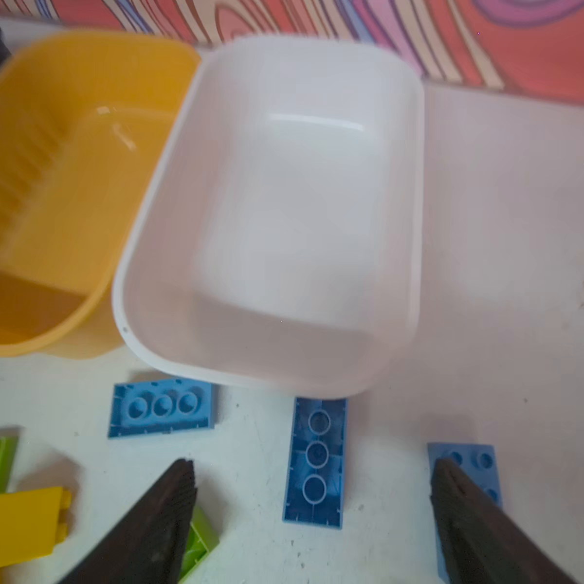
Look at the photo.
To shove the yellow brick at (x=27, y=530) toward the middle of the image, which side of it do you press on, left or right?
left
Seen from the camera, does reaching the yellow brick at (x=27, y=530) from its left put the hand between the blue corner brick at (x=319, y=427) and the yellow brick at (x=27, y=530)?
no
